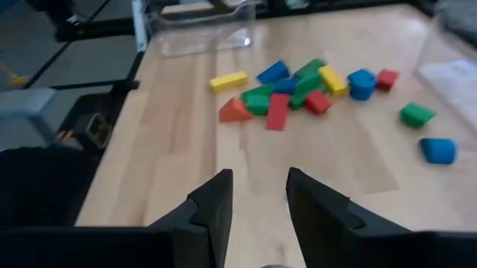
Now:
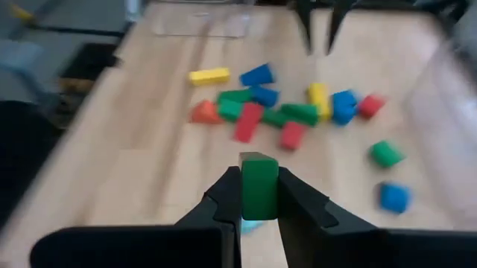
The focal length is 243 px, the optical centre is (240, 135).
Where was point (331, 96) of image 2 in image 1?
[347, 76]
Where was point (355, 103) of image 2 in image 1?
[372, 77]
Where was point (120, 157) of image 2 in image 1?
[161, 163]
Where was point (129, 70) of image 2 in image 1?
[149, 89]
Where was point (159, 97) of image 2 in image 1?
[185, 106]
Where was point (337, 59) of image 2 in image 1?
[341, 48]
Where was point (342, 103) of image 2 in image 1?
[359, 79]
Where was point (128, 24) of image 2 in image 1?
[140, 54]
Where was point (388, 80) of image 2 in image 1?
[394, 57]
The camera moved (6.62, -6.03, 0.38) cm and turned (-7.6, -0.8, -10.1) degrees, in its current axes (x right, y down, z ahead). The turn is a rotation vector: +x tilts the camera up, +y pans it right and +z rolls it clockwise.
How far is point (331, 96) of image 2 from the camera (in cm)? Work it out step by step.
In image 1: (347, 76)
Lens distortion: small
Corrected for the turn = (347, 76) rotated by (7.6, 0.8, 10.1) degrees = (367, 61)
Parallax in x = 367 − 331 = 36 px
Pixels from centre = 367 − 240 = 127 px
Depth = (focal length × move right − pixels from centre × move ahead) / parallax = (243 × 6.62 − 127 × 0.38) / 36 = (1608.66 − 48.26) / 36 = 1560.4 / 36 = 43.3 cm
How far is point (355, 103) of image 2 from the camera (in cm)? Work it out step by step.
In image 1: (372, 77)
Lens distortion: small
Corrected for the turn = (372, 77) rotated by (7.6, 0.8, 10.1) degrees = (393, 67)
Parallax in x = 393 − 355 = 38 px
Pixels from centre = 393 − 240 = 153 px
Depth = (focal length × move right − pixels from centre × move ahead) / parallax = (243 × 6.62 − 153 × 0.38) / 38 = (1608.66 − 58.14) / 38 = 1550.52 / 38 = 40.8 cm
